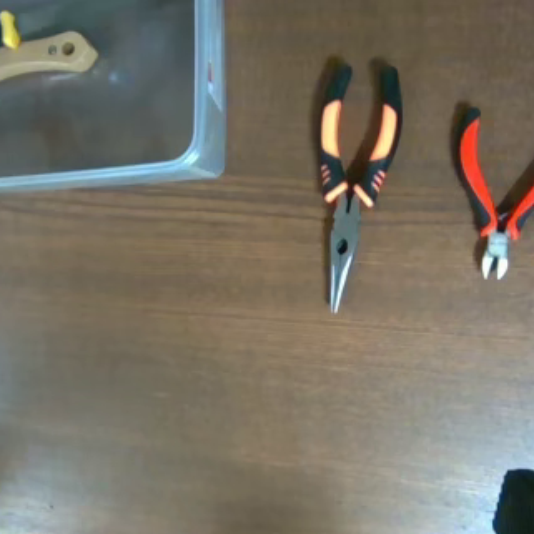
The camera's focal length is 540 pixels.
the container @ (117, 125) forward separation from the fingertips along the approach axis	14.2in.
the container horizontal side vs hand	Left.
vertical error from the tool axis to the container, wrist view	Up by 0.8in.
